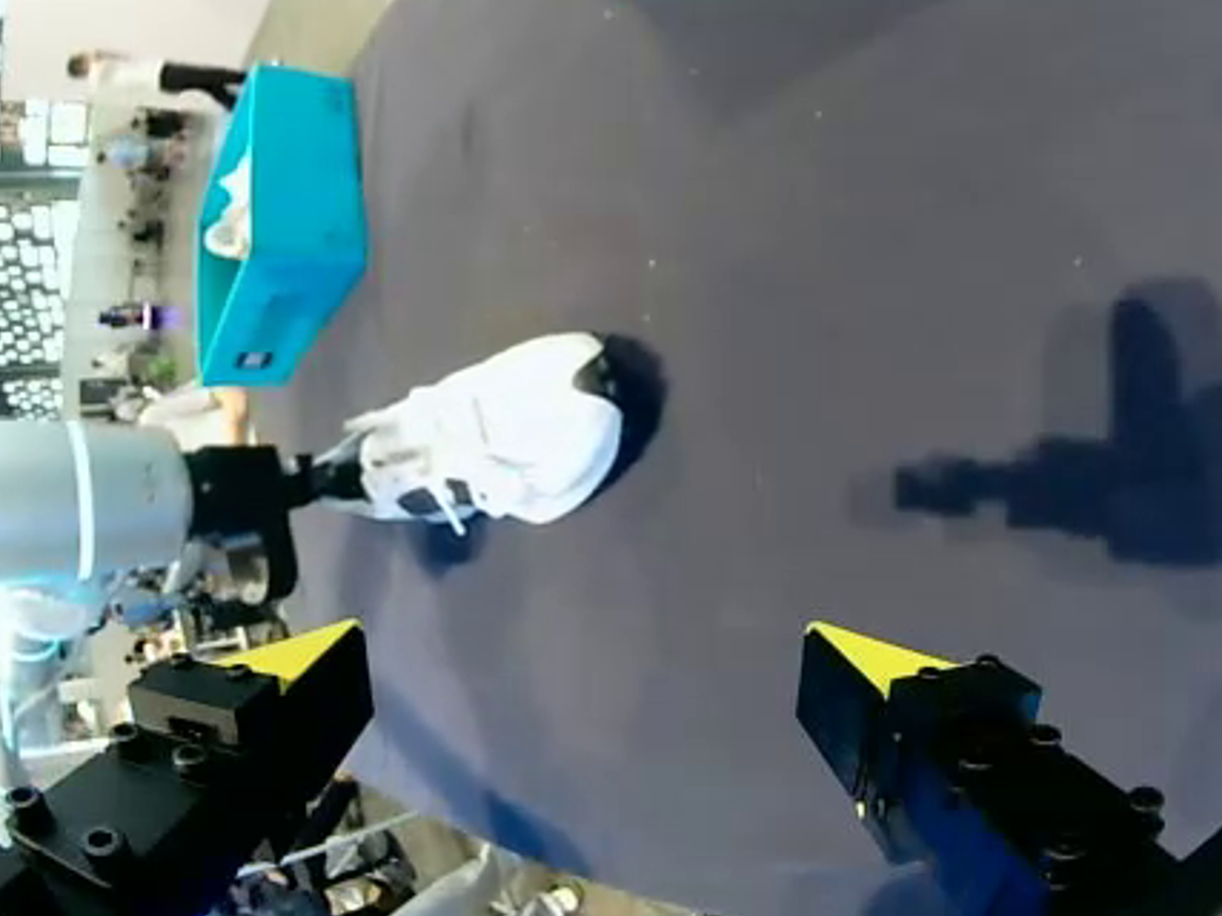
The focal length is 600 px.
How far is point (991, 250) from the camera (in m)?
0.213
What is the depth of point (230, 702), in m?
0.064
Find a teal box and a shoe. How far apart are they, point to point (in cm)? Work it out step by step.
Teal box: at (264, 310), depth ~ 63.0 cm
Shoe: at (510, 439), depth ~ 34.8 cm
Offset in the image plane ~ 36.2 cm
Depth offset = 63.0 - 34.8 = 28.2 cm
Total distance = sqrt(offset in the image plane**2 + depth offset**2) = sqrt(36.2**2 + 28.2**2) = 45.9 cm
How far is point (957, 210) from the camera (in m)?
0.223
